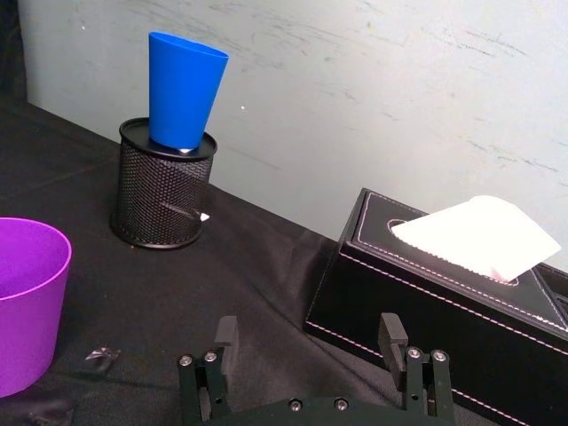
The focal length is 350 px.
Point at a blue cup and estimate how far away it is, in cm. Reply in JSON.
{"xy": [186, 68], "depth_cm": 25.9}
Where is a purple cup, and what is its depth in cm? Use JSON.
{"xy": [34, 248], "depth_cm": 19.2}
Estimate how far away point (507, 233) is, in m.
0.277
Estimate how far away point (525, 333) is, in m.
0.239
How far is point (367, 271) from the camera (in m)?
0.256
